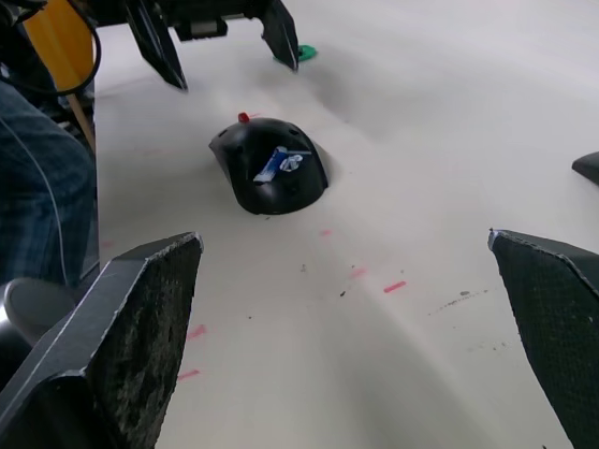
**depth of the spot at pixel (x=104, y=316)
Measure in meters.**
0.062 meters

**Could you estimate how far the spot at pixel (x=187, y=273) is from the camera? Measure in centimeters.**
9.5 centimeters

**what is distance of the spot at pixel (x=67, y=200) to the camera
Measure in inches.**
32.5 inches

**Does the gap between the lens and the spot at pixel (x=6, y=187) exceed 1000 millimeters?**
no

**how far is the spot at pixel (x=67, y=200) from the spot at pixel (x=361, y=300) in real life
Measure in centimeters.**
79.8 centimeters

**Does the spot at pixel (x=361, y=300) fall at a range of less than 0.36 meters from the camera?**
yes

